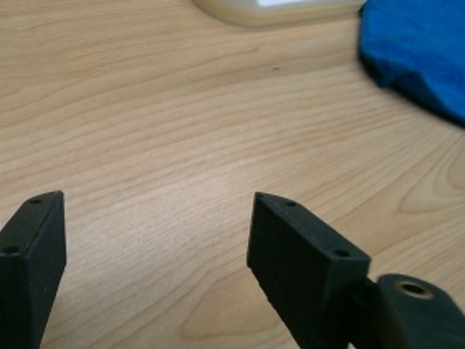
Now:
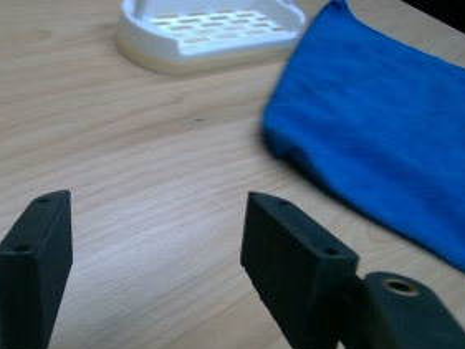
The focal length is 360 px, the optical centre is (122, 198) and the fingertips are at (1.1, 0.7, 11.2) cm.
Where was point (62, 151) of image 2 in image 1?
[151, 88]
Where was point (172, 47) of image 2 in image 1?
out of view
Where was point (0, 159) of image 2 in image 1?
[98, 92]
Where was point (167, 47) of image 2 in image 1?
out of view
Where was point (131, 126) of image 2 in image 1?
[212, 71]
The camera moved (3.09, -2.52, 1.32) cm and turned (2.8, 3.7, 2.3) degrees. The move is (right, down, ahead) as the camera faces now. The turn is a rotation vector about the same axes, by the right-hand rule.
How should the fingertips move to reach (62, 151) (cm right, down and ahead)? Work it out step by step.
Match in image 1: (151, 88)
Lens distortion: small
With the camera's turn undone = (151, 88) rotated by (-2.8, -3.7, -2.3) degrees = (123, 107)
Parallax in x = 123 − 62 = 61 px
Pixels from centre = 123 − 122 = 1 px
Depth = (focal length × move right − pixels from centre × move ahead) ÷ parallax = (360 × 3.09 − 1 × 1.32) ÷ 61 = (1112.4 − 1.32) ÷ 61 = 1111.08 ÷ 61 = 18.2 cm
Right of the camera = (x − centre x) × depth ÷ focal length = (62 − 122) × 18.2 ÷ 360 = -3.0 cm
Down from the camera = (y − centre y) × depth ÷ focal length = (151 − 198) × 18.2 ÷ 360 = -2.4 cm
From the fingertips = (right, down, depth) − fingertips = (-3.0, -2.4, 18.2) − (1.1, 0.7, 11.2) = (-4.1, -3.1, 7.0) cm
Between the fingers? no
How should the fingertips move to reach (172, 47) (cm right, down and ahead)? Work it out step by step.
Match in image 1: out of view, so can't triangulate
Depth by eye ≈ 22.8 cm
Right of the camera = (x − centre x) × depth ÷ focal length = (172 − 122) × 22.8 ÷ 360 = 3.2 cm
Down from the camera = (y − centre y) × depth ÷ focal length = (47 − 198) × 22.8 ÷ 360 = -9.6 cm
From the fingertips = (right, down, depth) − fingertips = (3.2, -9.6, 22.8) − (1.1, 0.7, 11.2) = (2.1, -10.3, 11.6) cm
Between the fingers? no
